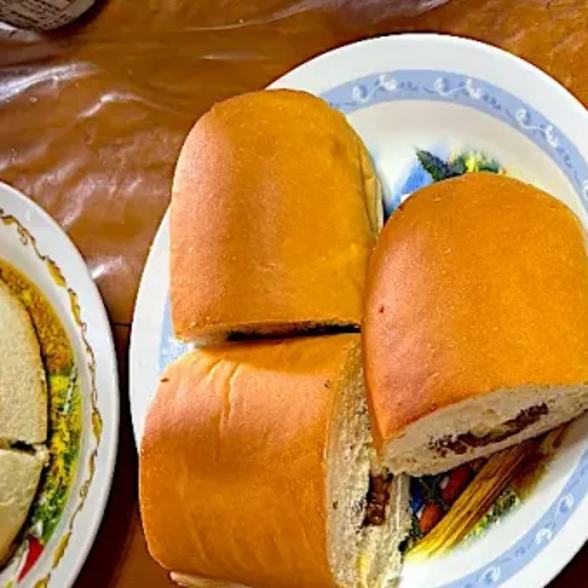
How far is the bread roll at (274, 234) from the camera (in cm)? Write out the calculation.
Edge pixels: (274, 89), (274, 336)
Physical size: about 7.0 cm
Size in pixels = 336 - 89 = 247 px
Focal length: about 1690 px
Depth = focal length * physical size / size in pixels = 1690 * 7.0 / 247 = 47.9 cm
